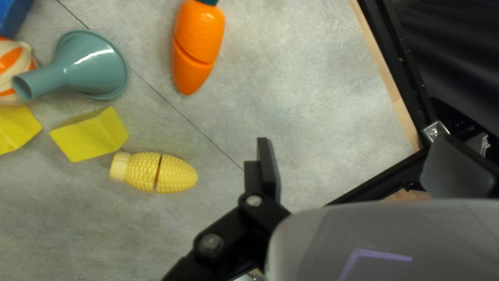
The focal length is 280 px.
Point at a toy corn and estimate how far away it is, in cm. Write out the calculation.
Location: (166, 173)
Edges: (110, 167), (197, 178)
Size in pixels = sqrt((197 - 110)**2 + (178 - 167)**2) = 88 px
True size ~ 7.7 cm
Depth = focal length * true size / size in pixels = 280 * 7.7 / 88 = 24.5 cm
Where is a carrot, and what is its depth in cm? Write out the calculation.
Location: (199, 41)
Edges: (172, 44), (219, 49)
Size in pixels = sqrt((219 - 172)**2 + (49 - 44)**2) = 47 px
True size ~ 3.3 cm
Depth = focal length * true size / size in pixels = 280 * 3.3 / 47 = 19.7 cm
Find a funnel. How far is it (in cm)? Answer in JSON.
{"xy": [91, 65], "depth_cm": 19.7}
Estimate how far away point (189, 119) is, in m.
0.258
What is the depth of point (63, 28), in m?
0.203
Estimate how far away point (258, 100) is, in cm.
25.6
